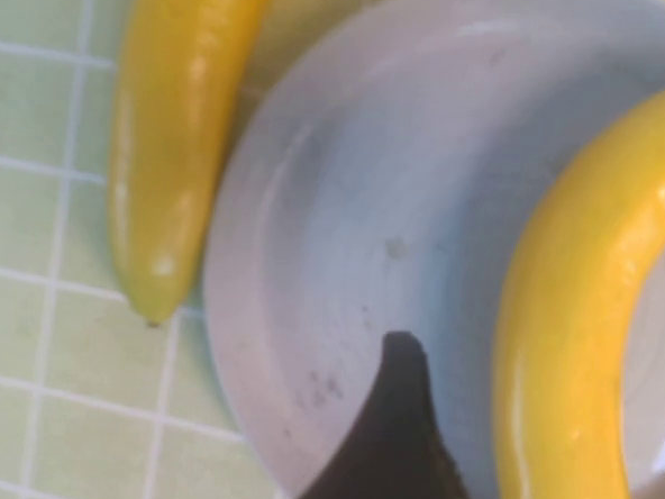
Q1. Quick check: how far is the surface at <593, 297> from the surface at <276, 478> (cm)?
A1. Just about 12.0 cm.

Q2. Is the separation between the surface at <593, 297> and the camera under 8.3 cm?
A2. no

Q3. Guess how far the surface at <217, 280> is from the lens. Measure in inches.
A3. I'd say 8.9 in.

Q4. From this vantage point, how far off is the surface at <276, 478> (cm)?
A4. Estimated at 22.9 cm.

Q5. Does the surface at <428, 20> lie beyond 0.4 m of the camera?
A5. no

